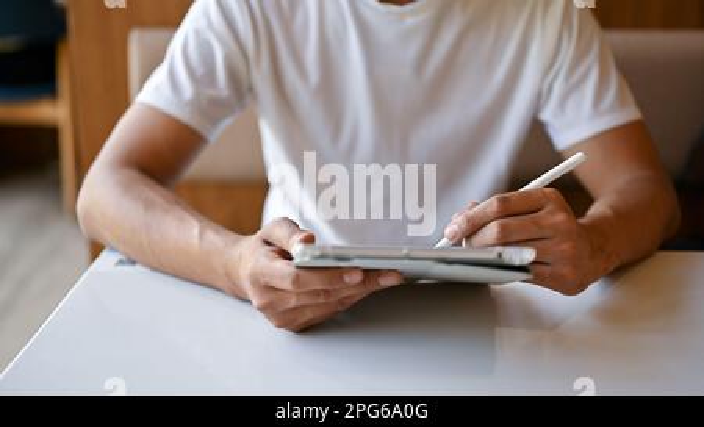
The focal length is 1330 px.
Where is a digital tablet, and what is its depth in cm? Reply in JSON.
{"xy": [424, 260], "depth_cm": 116.3}
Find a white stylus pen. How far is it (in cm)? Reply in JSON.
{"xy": [542, 182], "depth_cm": 134.4}
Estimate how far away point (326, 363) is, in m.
1.26
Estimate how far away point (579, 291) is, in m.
1.38
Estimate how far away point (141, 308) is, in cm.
136.1
